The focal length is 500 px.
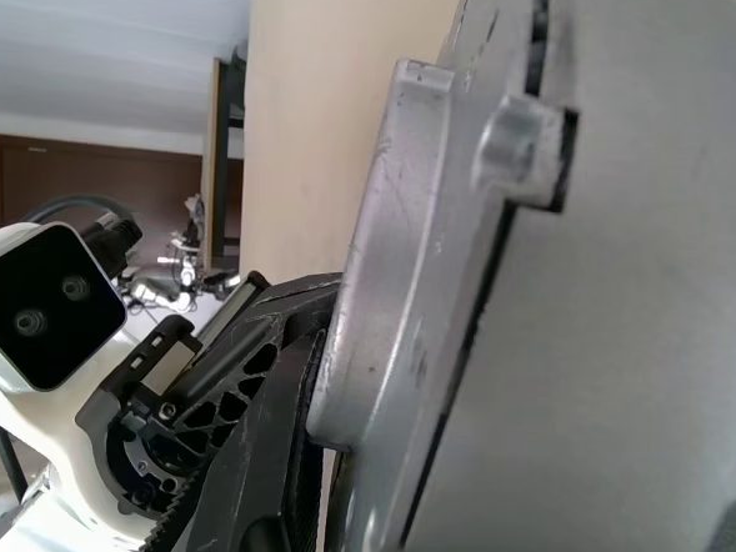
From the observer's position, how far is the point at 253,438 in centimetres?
6.4

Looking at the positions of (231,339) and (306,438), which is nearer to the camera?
(306,438)

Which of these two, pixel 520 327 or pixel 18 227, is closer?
pixel 520 327

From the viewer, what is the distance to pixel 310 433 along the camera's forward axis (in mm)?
67

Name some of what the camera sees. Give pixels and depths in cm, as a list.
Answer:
- housing (617,286): 4.5 cm

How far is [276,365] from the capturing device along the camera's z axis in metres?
0.078

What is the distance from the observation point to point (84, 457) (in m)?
0.132

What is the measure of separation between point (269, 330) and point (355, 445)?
0.058m

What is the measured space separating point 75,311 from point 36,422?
32mm

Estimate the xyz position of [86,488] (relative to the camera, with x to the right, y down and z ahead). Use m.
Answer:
(-0.076, 0.057, 0.130)

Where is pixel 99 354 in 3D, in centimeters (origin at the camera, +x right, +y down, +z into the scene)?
(-7.9, 2.3, 14.3)

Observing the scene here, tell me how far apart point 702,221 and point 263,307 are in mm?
105

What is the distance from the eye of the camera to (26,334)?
5.18 inches

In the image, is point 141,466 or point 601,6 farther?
point 141,466

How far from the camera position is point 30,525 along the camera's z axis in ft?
0.614

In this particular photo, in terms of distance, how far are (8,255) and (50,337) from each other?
25mm

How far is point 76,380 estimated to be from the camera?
0.457 feet

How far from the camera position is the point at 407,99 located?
60 mm
